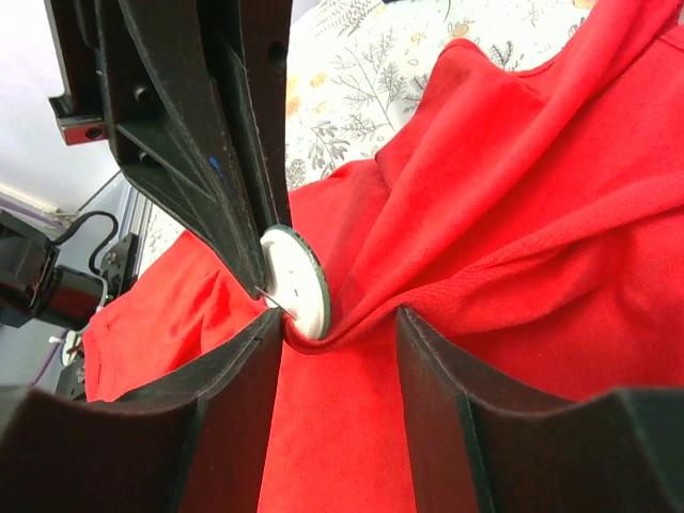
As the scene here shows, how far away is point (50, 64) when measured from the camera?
0.550m

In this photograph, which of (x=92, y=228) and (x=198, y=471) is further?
(x=92, y=228)

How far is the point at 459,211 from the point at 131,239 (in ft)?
1.487

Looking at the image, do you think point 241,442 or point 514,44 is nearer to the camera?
point 241,442

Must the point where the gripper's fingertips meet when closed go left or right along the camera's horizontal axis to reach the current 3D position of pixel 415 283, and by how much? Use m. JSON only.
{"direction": "right", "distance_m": 0.028}

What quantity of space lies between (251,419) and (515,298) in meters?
0.105

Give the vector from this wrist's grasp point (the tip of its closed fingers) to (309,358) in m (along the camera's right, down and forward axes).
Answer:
(-0.018, 0.037, 0.094)

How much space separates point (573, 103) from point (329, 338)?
5.95 inches

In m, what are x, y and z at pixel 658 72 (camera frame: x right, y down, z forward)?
(0.139, -0.083, 0.182)

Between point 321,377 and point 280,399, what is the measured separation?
32 millimetres

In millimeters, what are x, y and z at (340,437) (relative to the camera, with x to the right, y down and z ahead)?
(-1, 89, 212)

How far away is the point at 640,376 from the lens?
0.479 feet

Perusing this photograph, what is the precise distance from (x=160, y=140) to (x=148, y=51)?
0.138 ft

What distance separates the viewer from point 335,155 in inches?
12.95

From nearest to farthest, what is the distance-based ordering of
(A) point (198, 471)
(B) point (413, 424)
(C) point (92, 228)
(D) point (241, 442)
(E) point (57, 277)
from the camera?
1. (A) point (198, 471)
2. (D) point (241, 442)
3. (B) point (413, 424)
4. (E) point (57, 277)
5. (C) point (92, 228)

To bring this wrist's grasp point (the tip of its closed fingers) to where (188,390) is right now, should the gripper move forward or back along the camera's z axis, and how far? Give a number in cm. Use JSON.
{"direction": "back", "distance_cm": 7.4}

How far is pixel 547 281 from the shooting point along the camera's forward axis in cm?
15.7

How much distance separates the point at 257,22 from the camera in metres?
0.130

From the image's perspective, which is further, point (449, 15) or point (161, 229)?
point (161, 229)

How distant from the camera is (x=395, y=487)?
185mm

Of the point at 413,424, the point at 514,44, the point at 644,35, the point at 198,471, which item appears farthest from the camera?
the point at 514,44

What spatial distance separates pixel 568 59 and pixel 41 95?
0.666m

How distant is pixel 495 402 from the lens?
0.221 ft

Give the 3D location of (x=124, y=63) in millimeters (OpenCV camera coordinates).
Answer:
(-70, -63, 133)

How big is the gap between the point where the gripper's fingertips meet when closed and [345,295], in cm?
1.1

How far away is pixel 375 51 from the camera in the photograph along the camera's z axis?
1.177 feet

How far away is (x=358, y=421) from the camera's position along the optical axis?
0.210 meters
